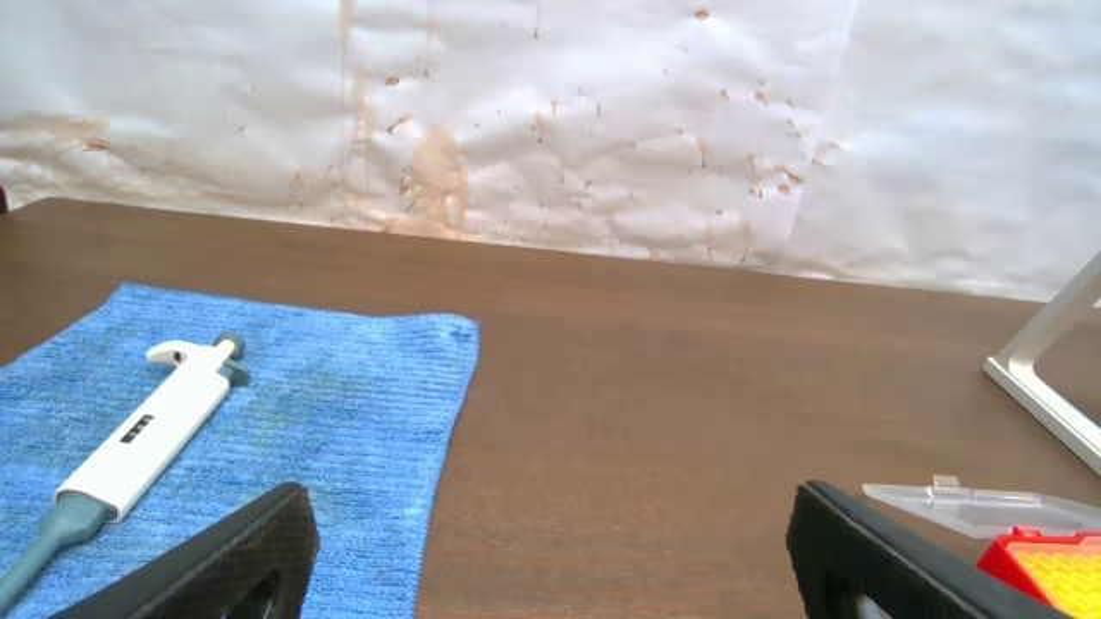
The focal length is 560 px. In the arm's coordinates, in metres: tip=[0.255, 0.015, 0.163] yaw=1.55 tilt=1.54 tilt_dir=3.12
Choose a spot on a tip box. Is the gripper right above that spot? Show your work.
Tip box: at (1041, 554)
Spot straight below the gripper: below the picture
Offset right in the picture ≈ 0.232 m
Offset up in the picture ≈ 0.113 m
Picture right, in the arm's axes = (cos(yaw), sin(yaw)) = (cos(1.55), sin(1.55)) = (0.021, 1.000)
Picture up, in the arm's axes = (-sin(yaw), cos(yaw)) = (-1.000, 0.021)
Move = offset right × picture right + offset up × picture up = 0.232 × (0.021, 1.000) + 0.113 × (-1.000, 0.021) = (-0.108, 0.234) m
New position = tip + move = (0.255, 0.015) + (-0.108, 0.234) = (0.147, 0.249) m
Distance to move = √((-0.108)² + 0.234²) = 0.258 m
Lined up (within 0.02 m)? 0.258 ≥ 0.02, so no
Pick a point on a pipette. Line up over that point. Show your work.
Pipette: at (148, 442)
Spot straight below the gripper: below the picture
Offset right in the picture ≈ -0.204 m
Offset up in the picture ≈ 0.145 m
Picture right, in the arm's axes = (cos(yaw), sin(yaw)) = (cos(1.55), sin(1.55)) = (0.021, 1.000)
Picture up, in the arm's axes = (-sin(yaw), cos(yaw)) = (-1.000, 0.021)
Move = offset right × picture right + offset up × picture up = -0.204 × (0.021, 1.000) + 0.145 × (-1.000, 0.021) = (-0.149, -0.201) m
New position = tip + move = (0.255, 0.015) + (-0.149, -0.201) = (0.106, -0.186) m
Distance to move = √((-0.149)² + (-0.201)²) = 0.250 m
Lined up before moving (within 0.02 m)? 0.250 ≥ 0.02, so no
